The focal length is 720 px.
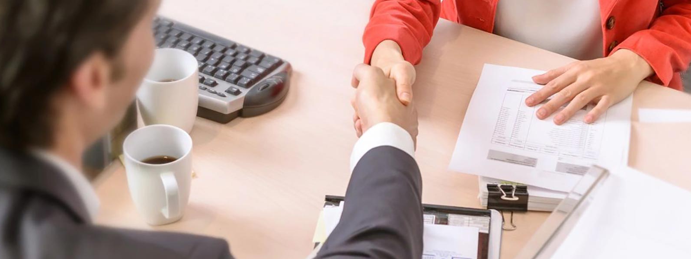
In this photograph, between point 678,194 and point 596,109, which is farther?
point 596,109

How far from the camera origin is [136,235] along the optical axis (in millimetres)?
518

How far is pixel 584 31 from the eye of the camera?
1285mm

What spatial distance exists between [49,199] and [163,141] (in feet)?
1.16

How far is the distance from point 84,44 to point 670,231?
633 mm

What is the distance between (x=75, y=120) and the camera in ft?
1.60

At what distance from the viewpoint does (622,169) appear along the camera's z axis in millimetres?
840

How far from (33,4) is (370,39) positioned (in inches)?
27.8

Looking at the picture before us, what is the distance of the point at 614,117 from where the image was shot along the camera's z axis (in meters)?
1.01

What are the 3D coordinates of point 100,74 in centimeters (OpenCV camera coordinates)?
(-16, -4, 47)

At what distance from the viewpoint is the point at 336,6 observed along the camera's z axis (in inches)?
48.6

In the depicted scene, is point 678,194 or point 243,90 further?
point 243,90

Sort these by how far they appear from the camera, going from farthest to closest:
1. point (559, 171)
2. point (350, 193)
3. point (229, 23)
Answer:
point (229, 23) > point (559, 171) > point (350, 193)

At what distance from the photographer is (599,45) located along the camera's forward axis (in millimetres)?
1298

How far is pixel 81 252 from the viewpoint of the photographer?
0.46m

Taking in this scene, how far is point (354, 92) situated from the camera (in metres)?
1.03

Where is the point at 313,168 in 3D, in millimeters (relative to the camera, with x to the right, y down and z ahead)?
(-40, 49, 904)

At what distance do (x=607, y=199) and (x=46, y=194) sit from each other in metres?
0.60

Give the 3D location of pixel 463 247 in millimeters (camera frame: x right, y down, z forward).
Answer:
(127, 127, 790)

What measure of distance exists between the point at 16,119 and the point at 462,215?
52 cm

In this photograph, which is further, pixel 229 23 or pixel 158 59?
pixel 229 23

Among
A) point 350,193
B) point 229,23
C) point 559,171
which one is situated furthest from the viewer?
point 229,23

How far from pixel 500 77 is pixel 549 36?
0.29 meters
